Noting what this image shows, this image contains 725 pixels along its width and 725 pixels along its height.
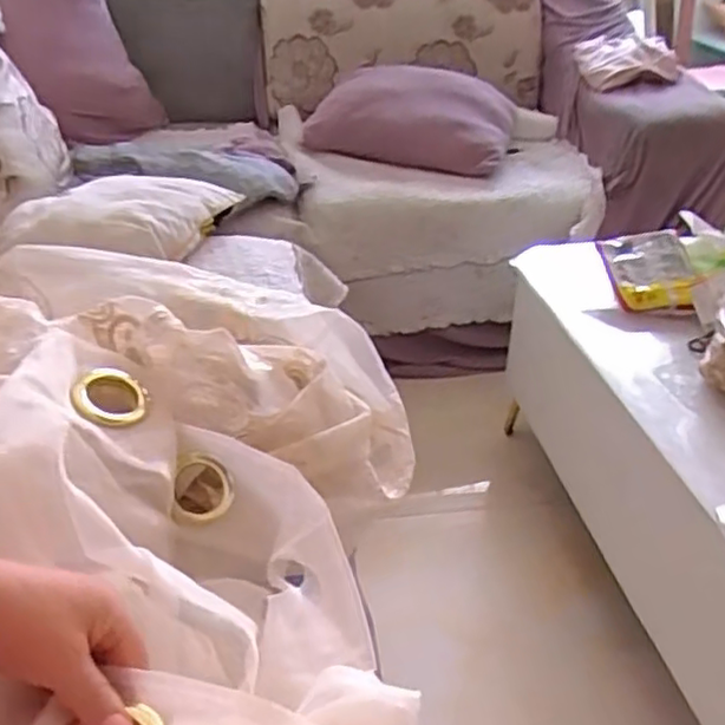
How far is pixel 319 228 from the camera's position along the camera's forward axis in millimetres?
1472

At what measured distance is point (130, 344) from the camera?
70.1 centimetres

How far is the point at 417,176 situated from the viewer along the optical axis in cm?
160.0

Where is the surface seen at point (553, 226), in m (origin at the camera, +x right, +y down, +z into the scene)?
(0.384, -0.274, 1.520)

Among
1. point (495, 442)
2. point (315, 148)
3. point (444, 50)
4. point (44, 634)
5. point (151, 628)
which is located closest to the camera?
point (44, 634)

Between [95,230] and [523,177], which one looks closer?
[95,230]

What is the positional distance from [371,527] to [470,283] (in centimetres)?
54.5

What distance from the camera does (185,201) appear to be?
4.204ft

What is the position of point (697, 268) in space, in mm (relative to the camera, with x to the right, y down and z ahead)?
(500, -140, 1128)

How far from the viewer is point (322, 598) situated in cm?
57.6

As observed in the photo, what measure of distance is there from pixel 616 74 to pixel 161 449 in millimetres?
1448

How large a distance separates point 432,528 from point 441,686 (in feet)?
0.94

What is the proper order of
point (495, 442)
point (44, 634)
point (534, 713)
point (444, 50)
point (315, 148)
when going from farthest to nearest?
point (444, 50), point (315, 148), point (495, 442), point (534, 713), point (44, 634)

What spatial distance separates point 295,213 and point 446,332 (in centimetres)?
41.6

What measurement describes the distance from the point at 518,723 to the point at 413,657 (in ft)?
0.58

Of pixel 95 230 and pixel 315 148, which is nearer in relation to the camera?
pixel 95 230

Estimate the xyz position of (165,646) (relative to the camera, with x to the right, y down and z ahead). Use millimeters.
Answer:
(-142, 205, 545)

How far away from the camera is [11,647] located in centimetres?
41.4

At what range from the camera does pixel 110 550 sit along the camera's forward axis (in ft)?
1.73

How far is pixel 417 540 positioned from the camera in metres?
1.33

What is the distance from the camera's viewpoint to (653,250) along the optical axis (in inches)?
46.28

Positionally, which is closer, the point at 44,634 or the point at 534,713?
the point at 44,634

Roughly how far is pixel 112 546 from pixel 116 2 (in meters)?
1.91
